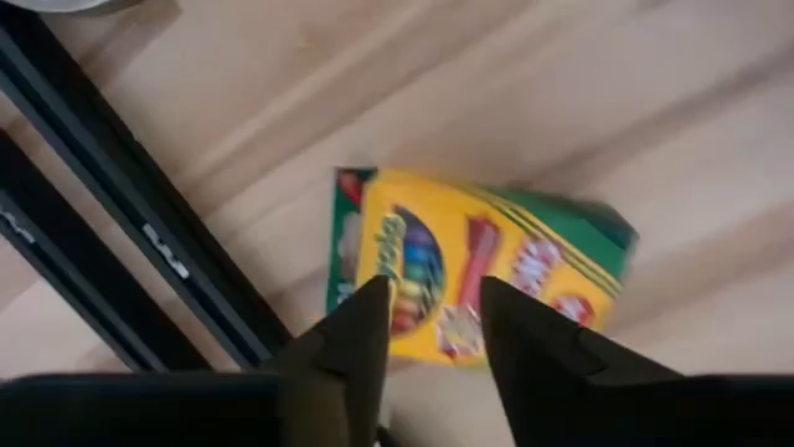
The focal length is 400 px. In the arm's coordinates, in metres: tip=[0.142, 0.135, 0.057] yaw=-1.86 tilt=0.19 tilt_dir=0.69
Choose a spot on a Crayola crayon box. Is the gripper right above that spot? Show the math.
Crayola crayon box: pixel (428, 231)
Going straight down, the gripper lands at: (444, 256)
Gap right in the image ≈ -0.006 m
Gap up in the image ≈ 0.010 m
Image right, in the arm's axes = (cos(yaw), sin(yaw)) = (cos(-1.86), sin(-1.86)) = (-0.285, -0.958)
Image up, in the arm's axes = (-sin(yaw), cos(yaw)) = (0.958, -0.285)
Move = gap right · image right + gap up · image up = -0.006 · (-0.285, -0.958) + 0.010 · (0.958, -0.285) = (0.011, 0.003) m
Goal = tip + move = (0.142, 0.135) + (0.011, 0.003) = (0.153, 0.138) m
Distance to move = √(0.011² + 0.003²) = 0.011 m
Lined up (within 0.02 m)? 0.011 < 0.02, so yes
